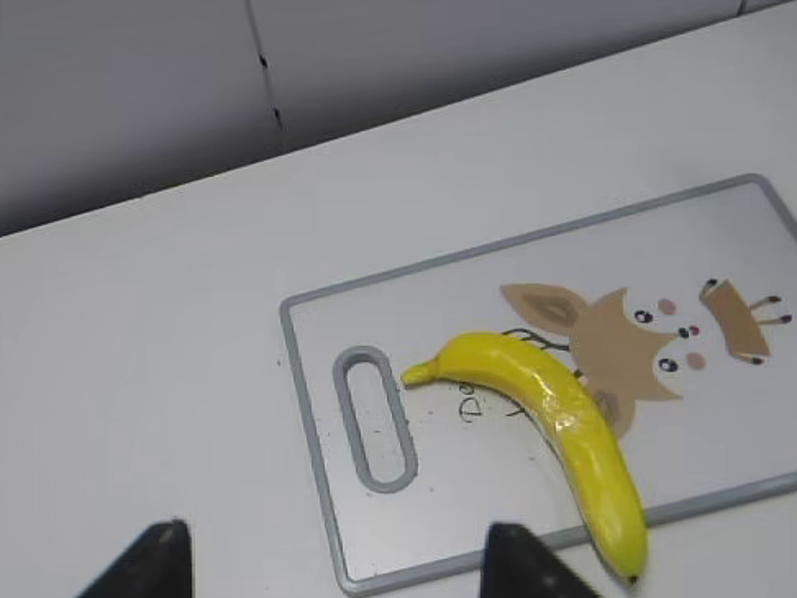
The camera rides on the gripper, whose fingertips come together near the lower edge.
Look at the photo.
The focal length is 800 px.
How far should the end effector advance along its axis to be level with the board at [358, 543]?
0.338 metres
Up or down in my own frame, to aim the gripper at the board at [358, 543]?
Down
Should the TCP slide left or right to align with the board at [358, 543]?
Right
